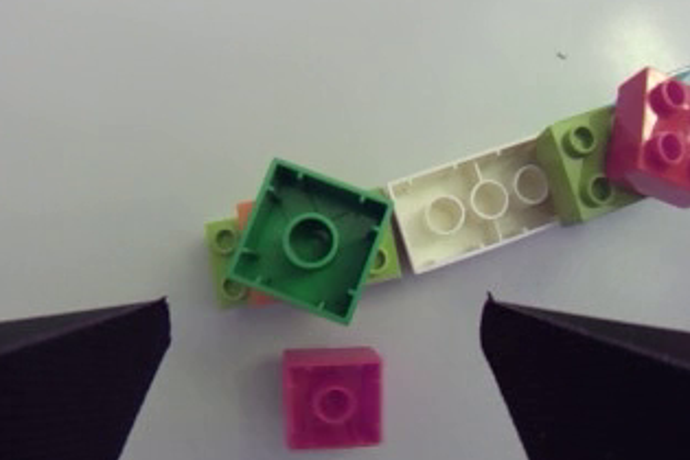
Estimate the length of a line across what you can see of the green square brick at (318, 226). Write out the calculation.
Physical size ~ 3.2 cm
Edges: (292, 302), (335, 180)
Apparent size = sqrt((335 - 292)**2 + (302 - 180)**2) = 129 px
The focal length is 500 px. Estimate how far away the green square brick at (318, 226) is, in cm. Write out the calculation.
Depth = focal length * physical size / apparent size = 500 * 3.2 / 129 = 12.4 cm
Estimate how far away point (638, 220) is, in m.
0.17
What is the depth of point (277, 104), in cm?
19.6
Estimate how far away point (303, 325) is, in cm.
18.0
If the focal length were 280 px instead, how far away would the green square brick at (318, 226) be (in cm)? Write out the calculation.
Depth = focal length * physical size / apparent size = 280 * 3.2 / 129 = 6.9 cm
